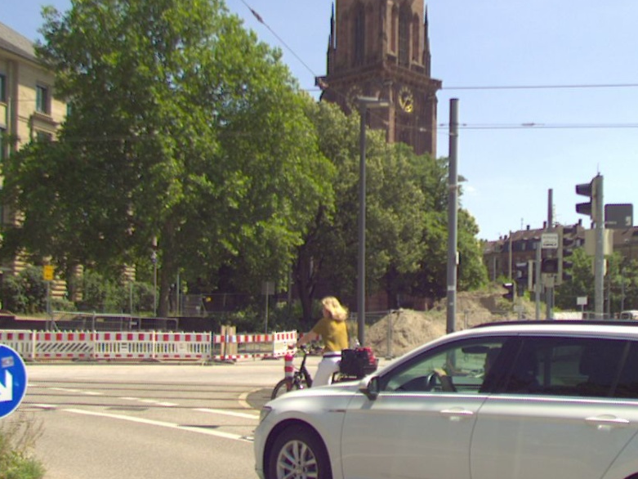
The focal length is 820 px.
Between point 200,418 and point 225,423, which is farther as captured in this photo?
point 200,418

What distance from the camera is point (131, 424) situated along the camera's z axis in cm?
1151

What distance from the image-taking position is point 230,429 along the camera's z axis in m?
11.2

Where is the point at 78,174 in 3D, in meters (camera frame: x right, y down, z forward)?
(-12.15, -3.15, 42.25)

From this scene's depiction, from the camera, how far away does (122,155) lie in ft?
154

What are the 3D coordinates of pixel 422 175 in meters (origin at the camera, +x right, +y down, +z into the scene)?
(10.15, -6.05, 80.03)

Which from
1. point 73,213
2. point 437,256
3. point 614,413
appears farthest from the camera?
point 437,256

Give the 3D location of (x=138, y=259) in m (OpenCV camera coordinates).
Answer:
(-9.91, 1.12, 45.42)

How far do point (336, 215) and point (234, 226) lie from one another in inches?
382

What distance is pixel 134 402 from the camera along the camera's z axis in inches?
594

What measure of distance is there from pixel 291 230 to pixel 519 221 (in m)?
30.2

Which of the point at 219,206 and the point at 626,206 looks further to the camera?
the point at 219,206

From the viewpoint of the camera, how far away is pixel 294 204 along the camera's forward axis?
46841mm

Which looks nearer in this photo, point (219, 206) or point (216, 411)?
point (216, 411)

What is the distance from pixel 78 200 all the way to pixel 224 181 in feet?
24.0

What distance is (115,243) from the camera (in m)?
42.8

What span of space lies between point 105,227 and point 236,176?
11.2m

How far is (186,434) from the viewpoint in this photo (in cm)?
1048

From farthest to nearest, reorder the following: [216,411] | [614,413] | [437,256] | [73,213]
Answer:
[437,256], [73,213], [216,411], [614,413]

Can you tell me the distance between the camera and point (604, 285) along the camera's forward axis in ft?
36.7

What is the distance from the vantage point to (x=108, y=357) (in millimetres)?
29324

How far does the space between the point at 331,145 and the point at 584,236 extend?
139 feet

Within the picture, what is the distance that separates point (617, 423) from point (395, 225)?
48850 millimetres
